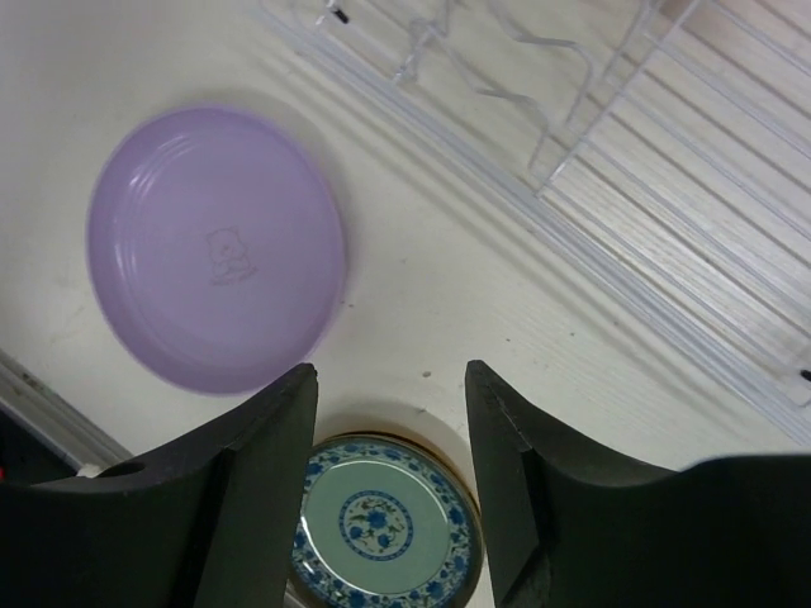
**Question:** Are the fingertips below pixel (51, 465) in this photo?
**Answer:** Nope.

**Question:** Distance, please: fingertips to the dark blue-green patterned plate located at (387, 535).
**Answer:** The gap is 24.6cm.

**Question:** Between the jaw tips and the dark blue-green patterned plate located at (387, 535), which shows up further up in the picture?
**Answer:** In the picture, the jaw tips appear further up.

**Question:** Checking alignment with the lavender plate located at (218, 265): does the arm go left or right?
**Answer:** Easy: left.

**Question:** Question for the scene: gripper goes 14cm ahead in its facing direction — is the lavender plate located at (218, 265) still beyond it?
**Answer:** Yep.

